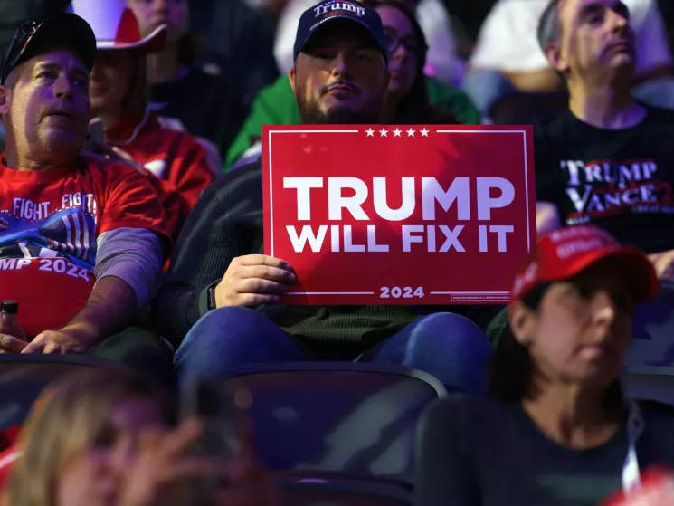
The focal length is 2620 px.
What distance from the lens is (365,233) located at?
674 centimetres

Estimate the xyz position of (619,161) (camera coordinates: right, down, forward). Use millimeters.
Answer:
(981, -317, 9088)

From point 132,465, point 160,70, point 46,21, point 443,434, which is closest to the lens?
point 132,465

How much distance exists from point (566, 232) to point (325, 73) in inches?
119

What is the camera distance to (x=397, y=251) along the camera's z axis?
265 inches

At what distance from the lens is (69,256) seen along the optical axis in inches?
288

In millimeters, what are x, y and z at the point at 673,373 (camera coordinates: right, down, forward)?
(782, 280, 6078)

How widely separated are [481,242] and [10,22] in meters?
6.75

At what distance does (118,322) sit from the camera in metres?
6.84

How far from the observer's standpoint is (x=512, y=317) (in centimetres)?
494

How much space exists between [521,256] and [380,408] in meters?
1.33

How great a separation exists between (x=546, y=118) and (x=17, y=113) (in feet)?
10.8

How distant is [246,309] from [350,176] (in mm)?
548

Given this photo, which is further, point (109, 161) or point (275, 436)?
point (109, 161)

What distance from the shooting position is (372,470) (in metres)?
5.39

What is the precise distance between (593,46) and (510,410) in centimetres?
517

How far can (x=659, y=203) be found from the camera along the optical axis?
8.88 m

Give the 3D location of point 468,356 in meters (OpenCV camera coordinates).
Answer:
(0.31, 0.24, 6.13)

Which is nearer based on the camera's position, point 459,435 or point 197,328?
point 459,435

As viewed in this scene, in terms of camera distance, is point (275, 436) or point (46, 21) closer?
point (275, 436)

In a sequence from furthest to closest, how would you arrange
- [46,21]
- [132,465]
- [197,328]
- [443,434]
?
[46,21]
[197,328]
[443,434]
[132,465]

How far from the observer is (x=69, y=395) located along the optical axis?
10.8ft

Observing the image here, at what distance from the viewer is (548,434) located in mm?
4740
